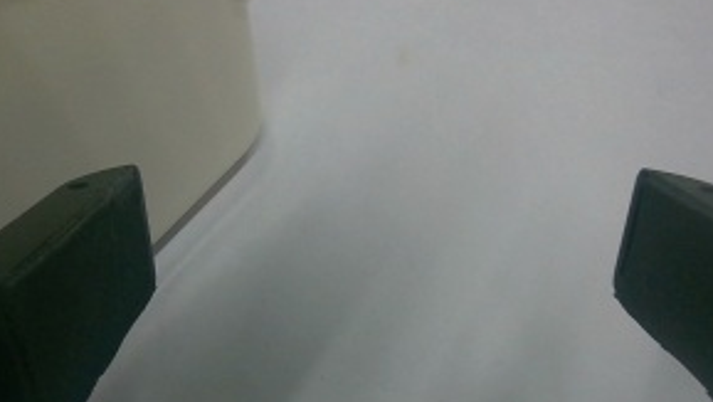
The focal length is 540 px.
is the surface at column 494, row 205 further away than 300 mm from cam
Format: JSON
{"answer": false}
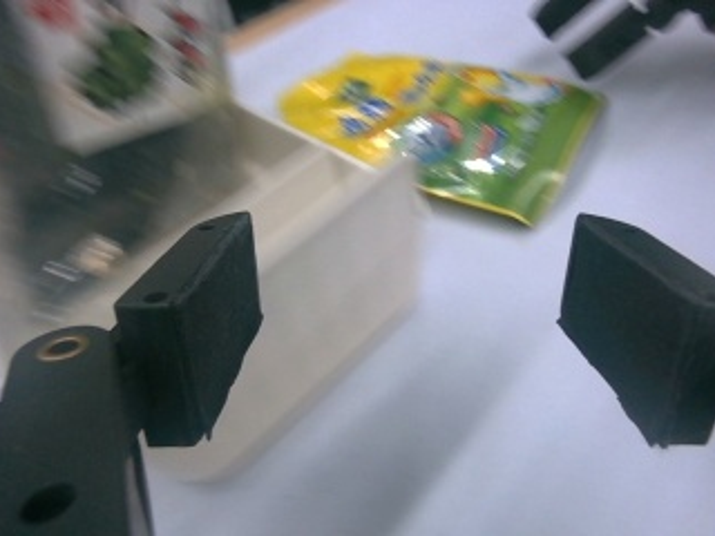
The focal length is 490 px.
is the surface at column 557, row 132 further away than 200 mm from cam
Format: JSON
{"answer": true}
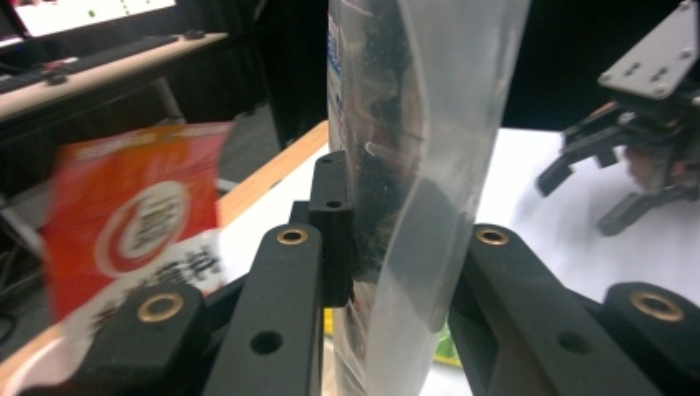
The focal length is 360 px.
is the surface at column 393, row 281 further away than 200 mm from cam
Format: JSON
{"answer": false}
